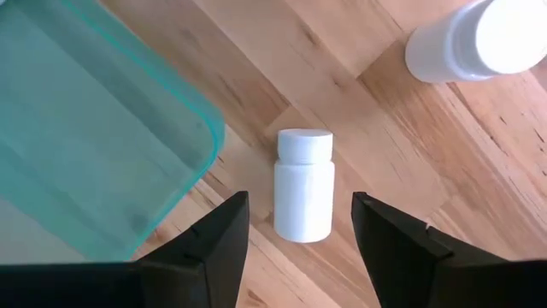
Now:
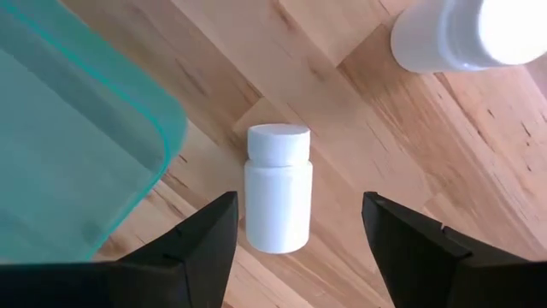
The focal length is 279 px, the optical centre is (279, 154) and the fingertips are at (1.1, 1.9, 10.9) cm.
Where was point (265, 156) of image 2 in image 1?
[293, 155]
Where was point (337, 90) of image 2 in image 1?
[356, 98]
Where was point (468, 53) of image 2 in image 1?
[470, 64]
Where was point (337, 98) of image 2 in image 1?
[356, 106]
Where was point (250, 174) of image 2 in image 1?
[279, 171]
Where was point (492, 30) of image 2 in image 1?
[490, 44]
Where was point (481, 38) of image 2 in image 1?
[478, 51]
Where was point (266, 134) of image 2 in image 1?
[293, 136]
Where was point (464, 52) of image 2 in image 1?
[467, 64]
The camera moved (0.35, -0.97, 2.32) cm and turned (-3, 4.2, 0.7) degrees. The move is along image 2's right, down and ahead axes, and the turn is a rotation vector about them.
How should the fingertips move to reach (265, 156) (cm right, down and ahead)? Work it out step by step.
In image 1: (293, 155)
Lens distortion: small
With the camera's turn undone = (293, 155) rotated by (3, -4.2, -0.7) degrees = (272, 140)
Disparity in y = 140 - 156 = -16 px
Pixels from centre = 140 - 154 = -14 px
Depth = (focal length × move down - pixels from centre × move ahead) / disparity = (279 × (-0.97) - (-14) × 2.32) / (-16) = (-270.63 - (-32.48)) / (-16) = -238.15 / (-16) = 14.9 cm
Right of the camera = (x - centre x) × depth / focal length = (265 - 279) × 14.9 / 279 = -0.7 cm
Down from the camera = (y - centre y) × depth / focal length = (156 - 154) × 14.9 / 279 = 0.1 cm
From the fingertips = (right, down, depth) - fingertips = (-0.7, 0.1, 14.9) - (1.1, 1.9, 10.9) = (-1.8, -1.8, 4.0) cm
Is that point where the fingertips would close? no
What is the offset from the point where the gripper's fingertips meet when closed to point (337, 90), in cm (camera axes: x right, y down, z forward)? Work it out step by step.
In image 1: (356, 98)
Lens distortion: small
With the camera's turn undone = (356, 98) rotated by (3, -4.2, -0.7) degrees = (334, 83)
Disparity in y = 83 - 90 = -7 px, too small to triangulate
Estimated depth ≈ 17.7 cm
Right of the camera = (x - centre x) × depth / focal length = (337 - 279) × 17.7 / 279 = 3.7 cm
Down from the camera = (y - centre y) × depth / focal length = (90 - 154) × 17.7 / 279 = -4.1 cm
From the fingertips = (right, down, depth) - fingertips = (3.7, -4.1, 17.7) - (1.1, 1.9, 10.9) = (2.6, -6.0, 6.8) cm
Is that point where the fingertips would close? no
